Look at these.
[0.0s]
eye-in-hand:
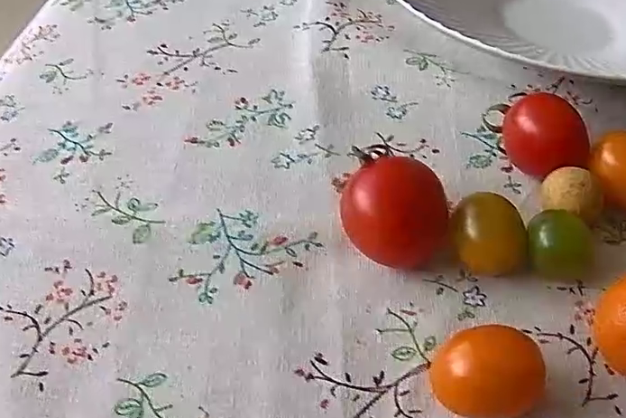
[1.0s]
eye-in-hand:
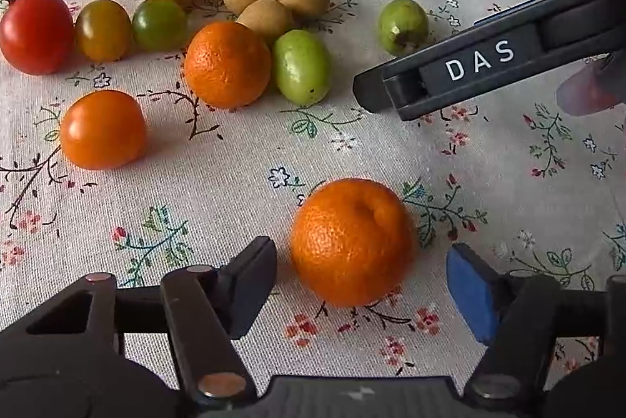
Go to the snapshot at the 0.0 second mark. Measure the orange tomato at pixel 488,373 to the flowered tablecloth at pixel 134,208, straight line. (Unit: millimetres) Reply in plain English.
Just about 156 mm.
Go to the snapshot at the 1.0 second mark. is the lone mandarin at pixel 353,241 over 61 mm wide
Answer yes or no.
No.
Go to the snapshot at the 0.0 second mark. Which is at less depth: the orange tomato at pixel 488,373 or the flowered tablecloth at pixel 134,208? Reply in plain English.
The orange tomato is nearer the lens.
